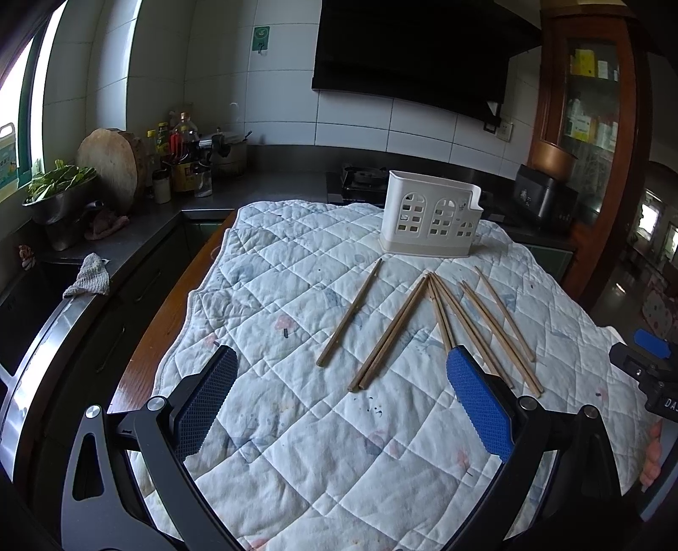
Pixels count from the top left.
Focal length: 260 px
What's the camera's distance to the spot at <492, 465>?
about 0.166 m
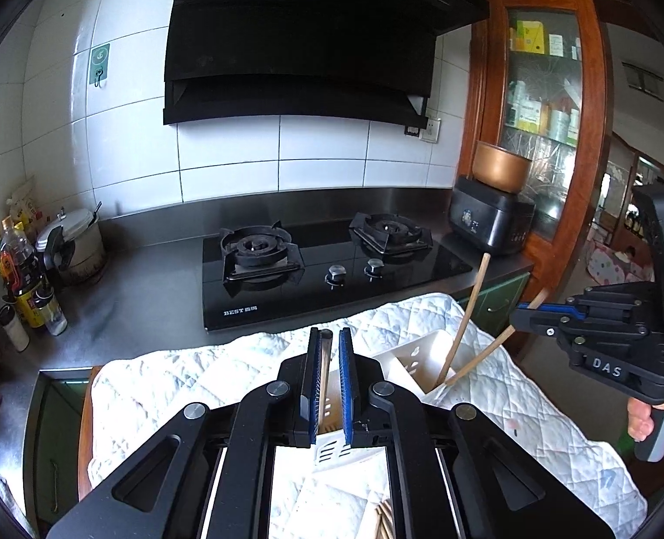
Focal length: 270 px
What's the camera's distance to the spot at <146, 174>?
about 0.670 m
